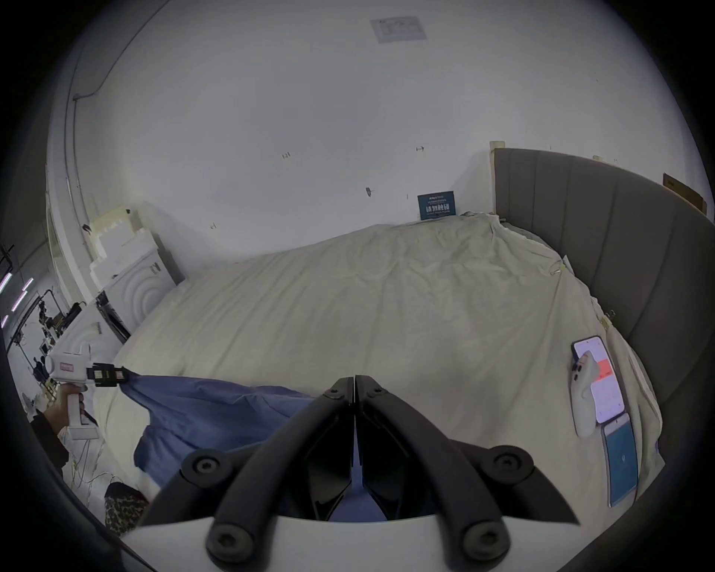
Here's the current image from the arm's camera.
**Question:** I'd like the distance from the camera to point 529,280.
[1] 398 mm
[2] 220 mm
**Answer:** [1]

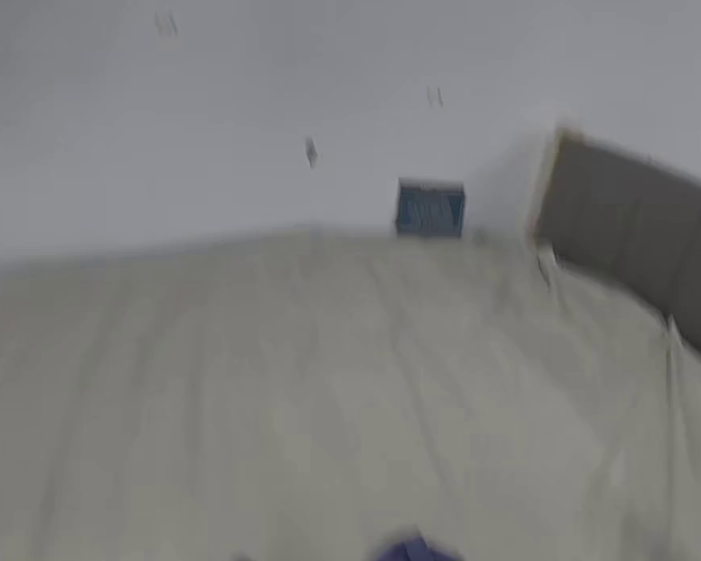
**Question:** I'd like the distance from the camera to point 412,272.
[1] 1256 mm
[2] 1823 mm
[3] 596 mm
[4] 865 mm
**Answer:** [4]

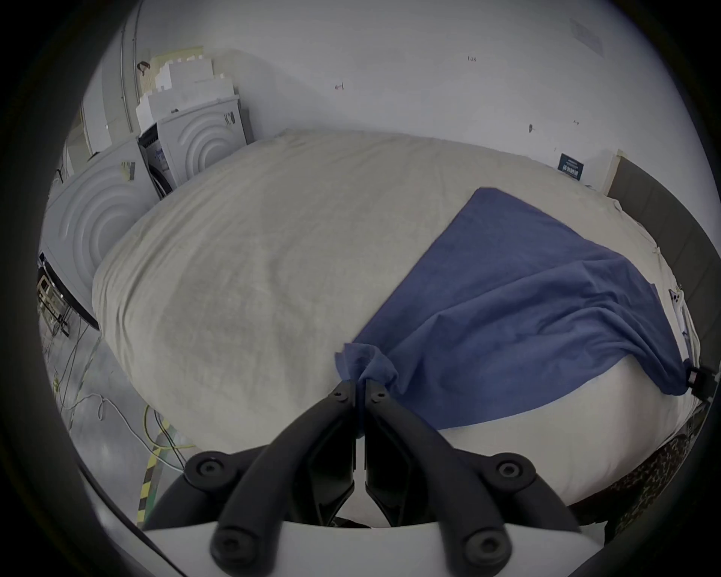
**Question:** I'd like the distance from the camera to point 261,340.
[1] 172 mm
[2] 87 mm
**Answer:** [1]

